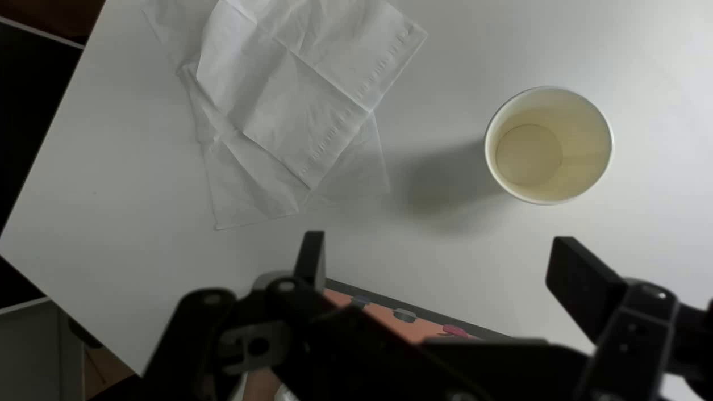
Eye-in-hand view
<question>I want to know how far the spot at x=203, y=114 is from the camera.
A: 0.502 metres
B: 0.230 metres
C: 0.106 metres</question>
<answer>A</answer>
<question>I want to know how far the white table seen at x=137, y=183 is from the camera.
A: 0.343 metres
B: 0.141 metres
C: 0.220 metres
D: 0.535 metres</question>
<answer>D</answer>
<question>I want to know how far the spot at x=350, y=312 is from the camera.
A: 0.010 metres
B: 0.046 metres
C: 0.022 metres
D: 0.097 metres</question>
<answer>D</answer>
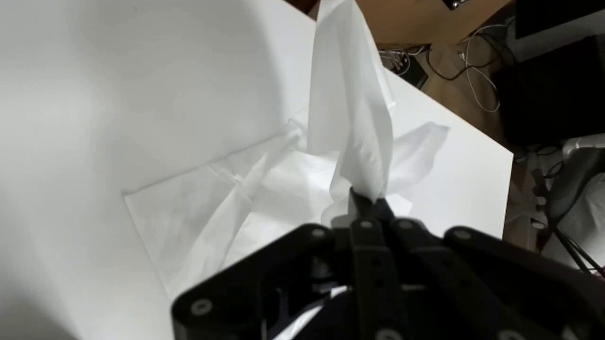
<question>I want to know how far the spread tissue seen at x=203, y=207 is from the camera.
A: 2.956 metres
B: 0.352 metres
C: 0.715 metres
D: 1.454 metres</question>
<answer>B</answer>
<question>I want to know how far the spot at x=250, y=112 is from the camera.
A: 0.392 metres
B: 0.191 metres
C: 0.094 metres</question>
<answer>A</answer>
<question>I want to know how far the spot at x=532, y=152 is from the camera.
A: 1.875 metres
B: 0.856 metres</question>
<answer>A</answer>
